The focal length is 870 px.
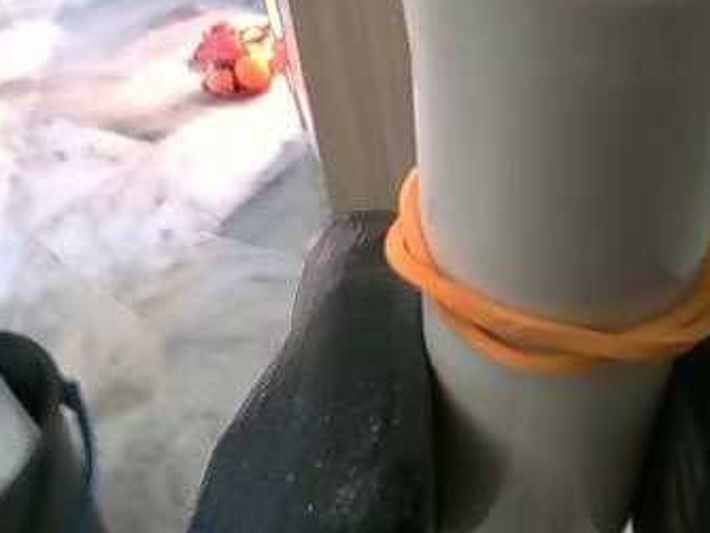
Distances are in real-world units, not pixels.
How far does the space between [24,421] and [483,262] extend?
0.95 metres

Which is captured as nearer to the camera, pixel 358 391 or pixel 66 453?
pixel 358 391

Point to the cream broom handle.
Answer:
[572,175]

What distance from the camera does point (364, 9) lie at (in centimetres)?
115.8

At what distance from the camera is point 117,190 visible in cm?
158.8

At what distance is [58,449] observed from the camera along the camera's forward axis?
0.83 metres

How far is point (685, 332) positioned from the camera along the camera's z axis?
0.06 meters

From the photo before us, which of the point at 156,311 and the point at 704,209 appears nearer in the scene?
the point at 704,209

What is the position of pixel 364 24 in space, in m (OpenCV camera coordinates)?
(0.014, -0.330, 1.171)

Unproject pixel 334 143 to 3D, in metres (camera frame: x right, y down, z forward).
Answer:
(-0.028, -0.181, 1.279)

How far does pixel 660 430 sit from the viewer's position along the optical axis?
71mm

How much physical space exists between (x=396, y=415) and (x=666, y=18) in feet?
0.11

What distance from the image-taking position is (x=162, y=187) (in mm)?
1571

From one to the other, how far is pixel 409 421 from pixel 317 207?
1.39 metres

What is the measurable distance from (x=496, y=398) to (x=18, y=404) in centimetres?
95.3

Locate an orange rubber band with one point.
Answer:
[551,325]

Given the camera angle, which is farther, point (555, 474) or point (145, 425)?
point (145, 425)

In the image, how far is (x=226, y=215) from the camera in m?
1.47

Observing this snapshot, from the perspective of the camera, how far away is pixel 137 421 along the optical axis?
1136 millimetres
